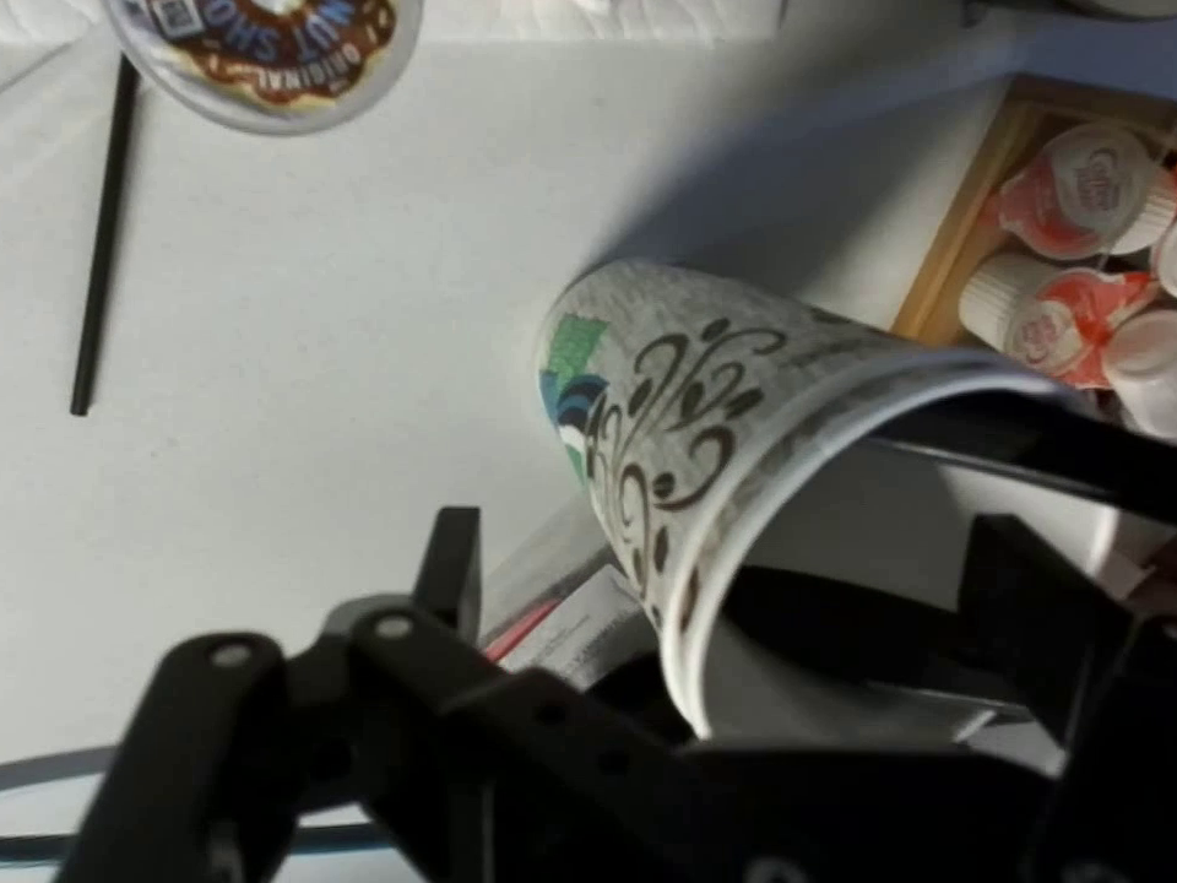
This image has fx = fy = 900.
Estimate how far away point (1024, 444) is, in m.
0.142
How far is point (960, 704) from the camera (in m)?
0.181
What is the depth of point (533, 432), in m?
0.263
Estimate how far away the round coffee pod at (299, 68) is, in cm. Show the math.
Real size: about 4.3 cm
Edge pixels: (136, 68), (405, 68)
Size in pixels = 405 - 136 = 269 px
Depth = focal length * real size / size in pixels = 900 * 4.3 / 269 = 14.4 cm
